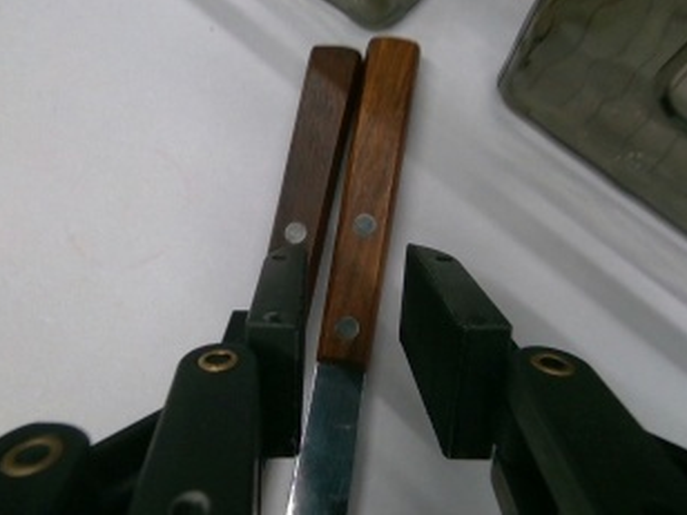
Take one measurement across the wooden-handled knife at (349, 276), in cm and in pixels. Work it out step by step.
Actual size ≈ 1.3 cm
Endpoints: (330, 274), (381, 282)
Apparent size = √((381 - 330)² + (282 - 274)²) = 52 px
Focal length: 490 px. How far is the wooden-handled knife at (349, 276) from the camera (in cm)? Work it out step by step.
Depth = focal length · actual size / apparent size = 490 · 1.3 / 52 = 12.2 cm
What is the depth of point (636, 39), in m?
0.100
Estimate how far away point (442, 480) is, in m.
0.117
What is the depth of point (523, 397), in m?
0.063
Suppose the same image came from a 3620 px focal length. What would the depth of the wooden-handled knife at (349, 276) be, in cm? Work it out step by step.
Depth = focal length · actual size / apparent size = 3620 · 1.3 / 52 = 90.5 cm
